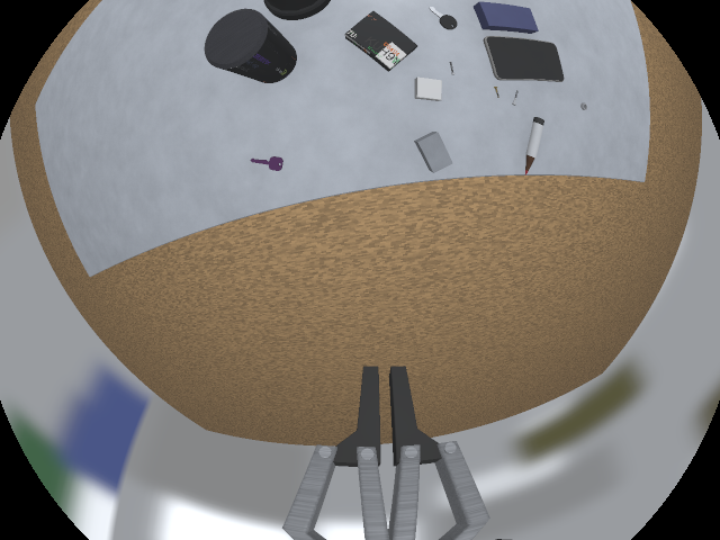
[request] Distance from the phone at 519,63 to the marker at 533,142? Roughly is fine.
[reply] 13 centimeters
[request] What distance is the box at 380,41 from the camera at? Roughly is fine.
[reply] 19 centimeters
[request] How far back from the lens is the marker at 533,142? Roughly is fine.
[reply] 26 centimeters
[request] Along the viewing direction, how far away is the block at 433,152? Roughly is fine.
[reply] 27 centimeters
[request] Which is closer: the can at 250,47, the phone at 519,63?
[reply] the can
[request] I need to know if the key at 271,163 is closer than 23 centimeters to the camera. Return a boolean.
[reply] false
